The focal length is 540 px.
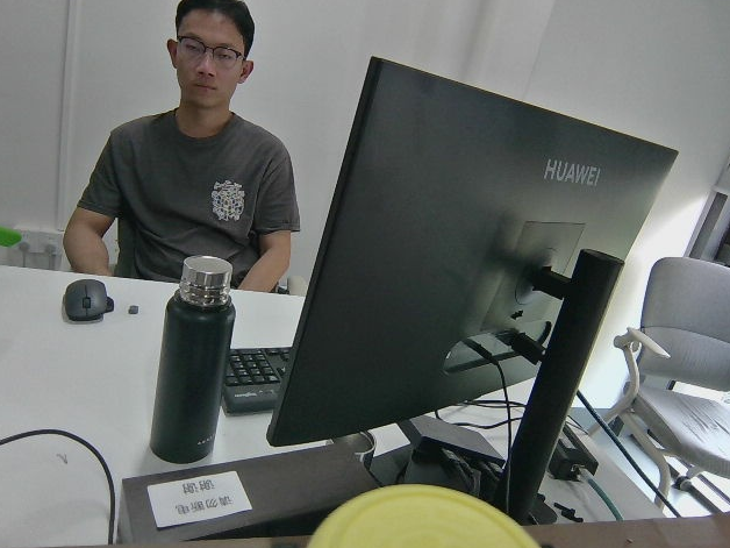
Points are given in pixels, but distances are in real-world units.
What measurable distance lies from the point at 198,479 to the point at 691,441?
152.6 centimetres

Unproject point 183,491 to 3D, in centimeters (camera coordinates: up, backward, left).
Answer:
(-19.1, -47.2, 16.0)

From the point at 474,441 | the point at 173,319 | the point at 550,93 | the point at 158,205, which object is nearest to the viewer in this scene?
the point at 173,319

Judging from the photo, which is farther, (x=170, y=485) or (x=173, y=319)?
(x=173, y=319)

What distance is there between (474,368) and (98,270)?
0.934 m

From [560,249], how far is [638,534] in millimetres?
282

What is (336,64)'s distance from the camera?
2.140m

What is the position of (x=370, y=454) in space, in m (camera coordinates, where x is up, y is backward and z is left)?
(-0.204, -0.607, -0.006)

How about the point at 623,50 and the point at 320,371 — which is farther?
the point at 623,50

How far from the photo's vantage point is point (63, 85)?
189.2cm

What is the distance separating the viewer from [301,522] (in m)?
0.483

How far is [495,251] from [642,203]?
0.967 feet

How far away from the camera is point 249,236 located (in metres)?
1.385

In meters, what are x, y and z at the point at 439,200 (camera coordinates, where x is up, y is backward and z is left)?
(0.057, -0.421, -0.059)

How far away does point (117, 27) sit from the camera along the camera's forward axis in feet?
6.156

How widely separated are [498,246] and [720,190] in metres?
1.965

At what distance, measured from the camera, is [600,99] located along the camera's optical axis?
68.17 inches

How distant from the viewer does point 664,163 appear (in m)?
0.671

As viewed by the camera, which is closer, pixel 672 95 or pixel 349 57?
pixel 672 95

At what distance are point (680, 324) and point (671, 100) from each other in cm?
76.2

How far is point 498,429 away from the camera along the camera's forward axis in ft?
2.593

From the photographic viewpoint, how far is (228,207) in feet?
4.385

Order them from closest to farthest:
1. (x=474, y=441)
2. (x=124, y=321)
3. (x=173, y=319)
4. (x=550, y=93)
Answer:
1. (x=173, y=319)
2. (x=474, y=441)
3. (x=124, y=321)
4. (x=550, y=93)
